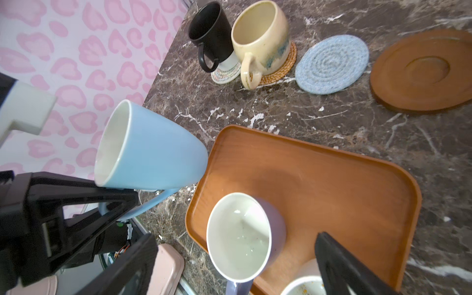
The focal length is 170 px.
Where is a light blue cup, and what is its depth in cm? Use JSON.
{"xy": [153, 150], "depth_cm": 15.6}
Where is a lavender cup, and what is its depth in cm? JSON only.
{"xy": [245, 235], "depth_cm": 26.1}
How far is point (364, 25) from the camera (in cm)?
27.6
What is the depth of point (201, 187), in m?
0.347
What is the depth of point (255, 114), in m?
0.338
